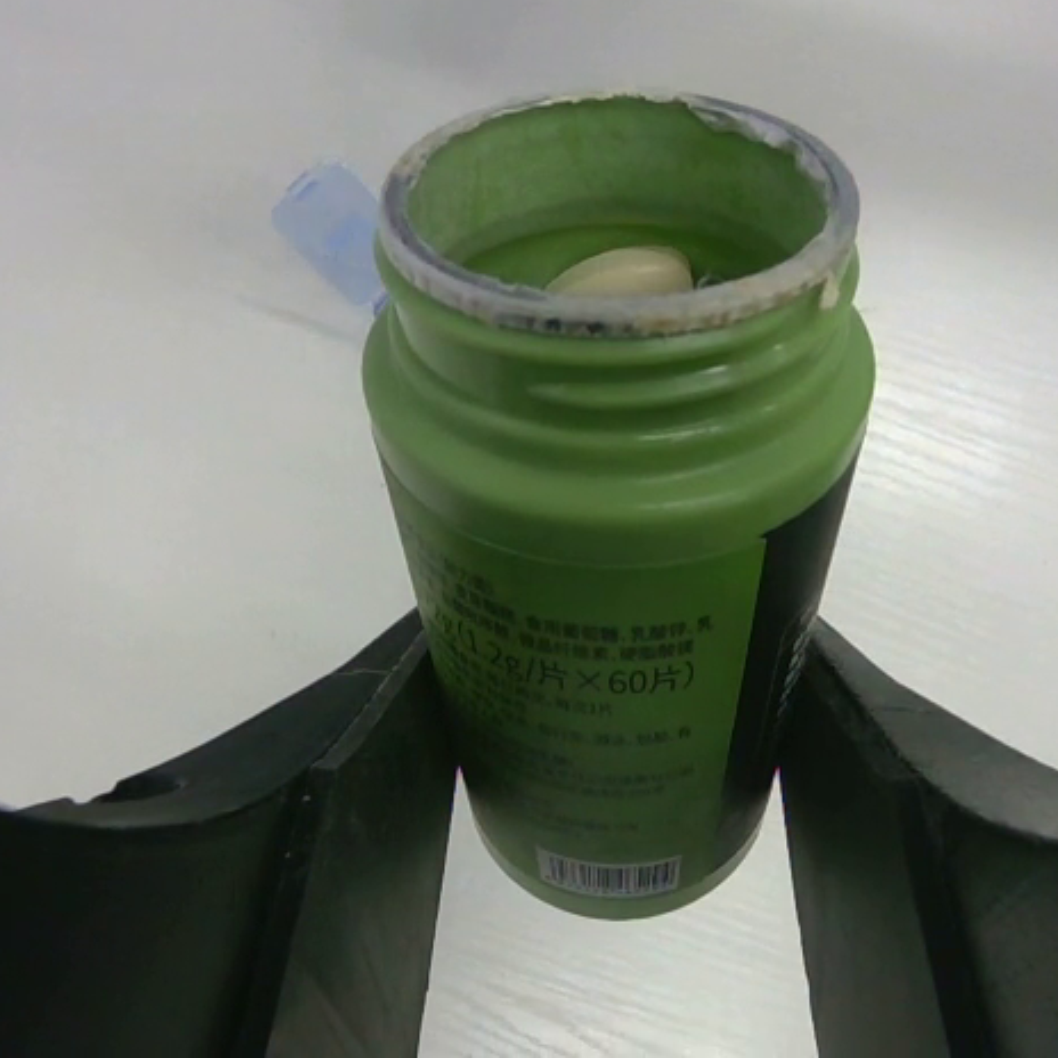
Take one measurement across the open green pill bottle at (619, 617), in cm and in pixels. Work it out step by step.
True span ≈ 10.0 cm
Endpoints: (619, 94), (619, 917)
Span in pixels = 917 − 94 = 823 px
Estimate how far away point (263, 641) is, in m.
0.289
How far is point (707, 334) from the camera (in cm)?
6.5
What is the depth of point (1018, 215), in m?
0.309
